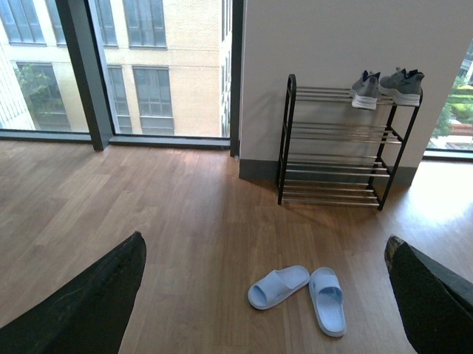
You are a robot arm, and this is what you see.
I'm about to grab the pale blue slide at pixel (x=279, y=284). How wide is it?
84 millimeters, roughly.
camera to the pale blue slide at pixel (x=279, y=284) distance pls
856 millimeters.
